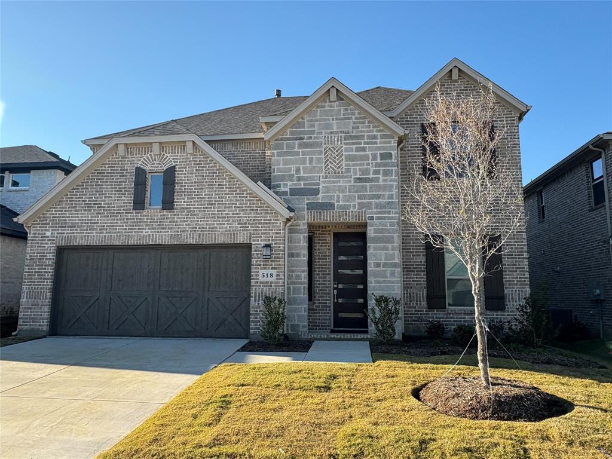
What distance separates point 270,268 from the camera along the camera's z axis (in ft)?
32.9

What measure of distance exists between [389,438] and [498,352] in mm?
5346

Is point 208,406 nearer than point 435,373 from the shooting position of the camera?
Yes

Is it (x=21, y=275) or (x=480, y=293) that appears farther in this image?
(x=21, y=275)

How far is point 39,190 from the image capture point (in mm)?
17734

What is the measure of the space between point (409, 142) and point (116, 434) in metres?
9.83

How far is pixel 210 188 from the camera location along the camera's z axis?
1054 centimetres

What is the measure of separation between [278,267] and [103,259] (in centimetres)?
471

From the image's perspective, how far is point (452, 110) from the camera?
7199 mm

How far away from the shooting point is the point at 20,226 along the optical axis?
15680 mm

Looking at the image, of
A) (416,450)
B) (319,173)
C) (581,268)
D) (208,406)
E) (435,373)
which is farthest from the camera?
(581,268)

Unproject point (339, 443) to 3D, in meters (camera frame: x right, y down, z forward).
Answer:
(0.34, 2.18, 4.23)

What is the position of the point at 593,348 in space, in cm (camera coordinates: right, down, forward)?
(734, 303, 1059)

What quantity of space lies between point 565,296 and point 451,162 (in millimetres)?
10228

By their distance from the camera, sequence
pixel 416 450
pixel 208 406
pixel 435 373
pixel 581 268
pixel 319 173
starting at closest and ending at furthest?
pixel 416 450 < pixel 208 406 < pixel 435 373 < pixel 319 173 < pixel 581 268

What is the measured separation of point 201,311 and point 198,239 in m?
1.78

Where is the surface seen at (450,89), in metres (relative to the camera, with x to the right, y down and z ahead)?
(4.13, -4.00, 11.87)

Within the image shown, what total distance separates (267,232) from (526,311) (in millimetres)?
6587

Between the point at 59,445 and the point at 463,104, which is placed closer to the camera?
the point at 59,445

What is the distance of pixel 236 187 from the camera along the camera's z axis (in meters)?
10.4

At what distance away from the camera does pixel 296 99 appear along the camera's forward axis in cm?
1574

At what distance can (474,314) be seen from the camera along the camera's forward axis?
1096cm

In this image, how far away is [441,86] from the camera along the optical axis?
11945 millimetres
